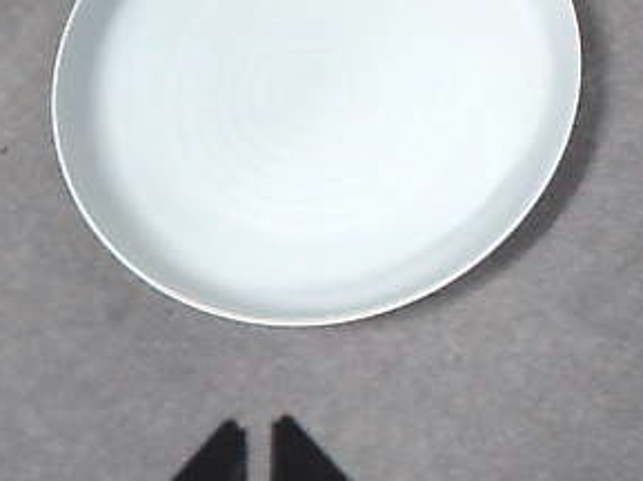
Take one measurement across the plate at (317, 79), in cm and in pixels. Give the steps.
Real size ≈ 18.4 cm
Edges: (54, 84), (577, 84)
Size in pixels = 577 - 54 = 523 px
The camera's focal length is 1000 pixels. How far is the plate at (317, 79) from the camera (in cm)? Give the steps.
Distance = focal length × real size / size in pixels = 1000 × 18.4 / 523 = 35.2 cm
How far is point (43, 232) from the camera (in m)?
0.371
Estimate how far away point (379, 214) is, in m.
0.342
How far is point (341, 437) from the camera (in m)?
0.325
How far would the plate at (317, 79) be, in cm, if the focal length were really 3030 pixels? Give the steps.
Distance = focal length × real size / size in pixels = 3030 × 18.4 / 523 = 106.6 cm
